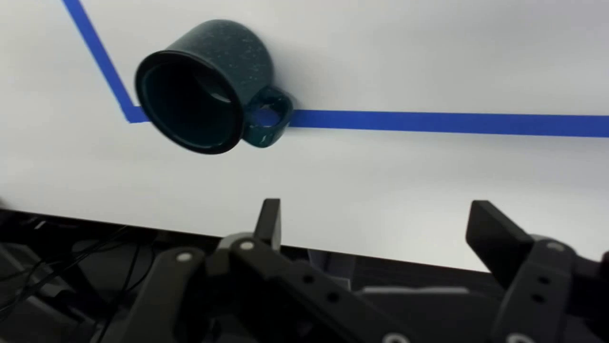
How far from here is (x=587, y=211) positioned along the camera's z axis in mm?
382

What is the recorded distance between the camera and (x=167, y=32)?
371 mm

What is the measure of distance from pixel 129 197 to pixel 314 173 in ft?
1.15

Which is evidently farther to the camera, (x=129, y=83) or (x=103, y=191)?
(x=103, y=191)

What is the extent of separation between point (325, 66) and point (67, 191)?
1.834 feet

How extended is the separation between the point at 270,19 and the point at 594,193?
0.38 metres

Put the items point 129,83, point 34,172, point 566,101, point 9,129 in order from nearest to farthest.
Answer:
point 566,101
point 129,83
point 9,129
point 34,172

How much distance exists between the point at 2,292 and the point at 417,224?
5.508ft

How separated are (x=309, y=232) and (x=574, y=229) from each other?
337 mm

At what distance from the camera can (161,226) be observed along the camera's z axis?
641mm

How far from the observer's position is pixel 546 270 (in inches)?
3.78

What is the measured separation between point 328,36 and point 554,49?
0.19 metres

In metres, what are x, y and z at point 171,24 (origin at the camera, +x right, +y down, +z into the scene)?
(-0.141, -0.155, 0.363)

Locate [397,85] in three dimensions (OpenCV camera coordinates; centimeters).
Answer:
(8.8, -8.6, 34.3)

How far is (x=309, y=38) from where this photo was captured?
335 millimetres

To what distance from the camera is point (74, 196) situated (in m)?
0.65

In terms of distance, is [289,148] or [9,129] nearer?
[289,148]

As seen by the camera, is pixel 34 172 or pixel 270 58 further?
pixel 34 172

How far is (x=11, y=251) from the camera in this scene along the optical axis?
1.44 meters

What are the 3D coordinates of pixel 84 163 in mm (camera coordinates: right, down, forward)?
(-362, -15, 570)

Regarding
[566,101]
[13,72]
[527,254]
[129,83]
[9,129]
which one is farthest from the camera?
[9,129]

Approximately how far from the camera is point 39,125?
0.53 metres

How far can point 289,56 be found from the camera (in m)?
0.35
